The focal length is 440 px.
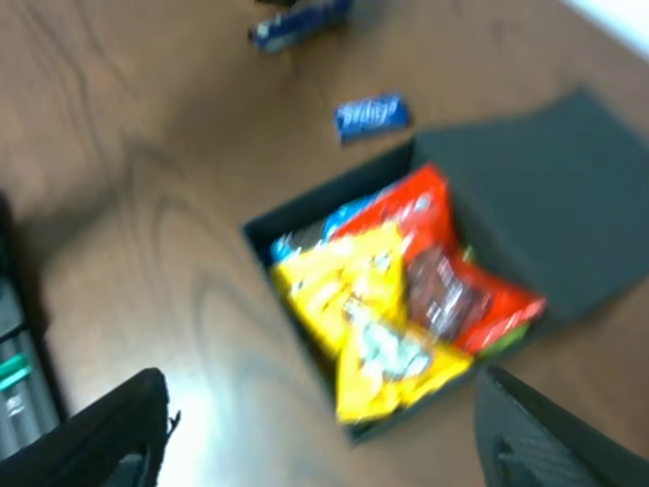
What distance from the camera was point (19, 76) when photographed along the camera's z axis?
592 millimetres

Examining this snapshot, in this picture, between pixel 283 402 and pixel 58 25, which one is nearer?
pixel 283 402

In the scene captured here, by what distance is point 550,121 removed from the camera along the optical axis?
48.8cm

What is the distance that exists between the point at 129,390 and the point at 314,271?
11.33 inches

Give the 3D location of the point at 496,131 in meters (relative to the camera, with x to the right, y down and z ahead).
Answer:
(0.174, -0.113, 0.445)

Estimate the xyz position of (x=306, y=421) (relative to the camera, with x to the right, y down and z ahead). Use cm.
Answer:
(-1.6, 15.6, 38.3)

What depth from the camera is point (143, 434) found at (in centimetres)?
8.6

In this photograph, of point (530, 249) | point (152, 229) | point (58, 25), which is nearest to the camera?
point (530, 249)

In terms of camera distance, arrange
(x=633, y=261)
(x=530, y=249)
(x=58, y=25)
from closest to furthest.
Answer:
(x=530, y=249), (x=633, y=261), (x=58, y=25)

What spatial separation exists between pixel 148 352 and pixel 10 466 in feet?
1.274

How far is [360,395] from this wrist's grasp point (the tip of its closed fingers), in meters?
0.236

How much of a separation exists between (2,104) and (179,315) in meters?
0.410

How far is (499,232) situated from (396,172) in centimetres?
12.0

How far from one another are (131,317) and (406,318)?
0.270 metres

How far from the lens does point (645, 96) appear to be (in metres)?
0.495

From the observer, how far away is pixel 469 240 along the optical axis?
0.398 metres

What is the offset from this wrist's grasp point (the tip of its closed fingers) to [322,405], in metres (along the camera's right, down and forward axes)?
(0.000, 0.108, 0.293)

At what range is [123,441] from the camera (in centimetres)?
7.8

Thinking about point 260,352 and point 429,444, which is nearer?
point 429,444

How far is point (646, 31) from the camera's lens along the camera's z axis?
52.8 cm

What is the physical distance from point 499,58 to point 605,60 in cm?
12.0

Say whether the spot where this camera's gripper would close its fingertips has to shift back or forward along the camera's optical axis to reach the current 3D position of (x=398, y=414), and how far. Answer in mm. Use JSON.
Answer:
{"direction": "forward", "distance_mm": 217}

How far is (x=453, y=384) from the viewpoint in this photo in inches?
12.63

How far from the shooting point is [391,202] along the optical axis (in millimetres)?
396

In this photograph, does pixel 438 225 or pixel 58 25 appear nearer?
pixel 438 225

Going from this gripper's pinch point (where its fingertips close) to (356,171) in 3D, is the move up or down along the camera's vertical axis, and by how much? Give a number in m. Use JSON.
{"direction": "up", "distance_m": 0.100}

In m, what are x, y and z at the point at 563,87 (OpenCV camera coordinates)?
(0.276, -0.180, 0.508)
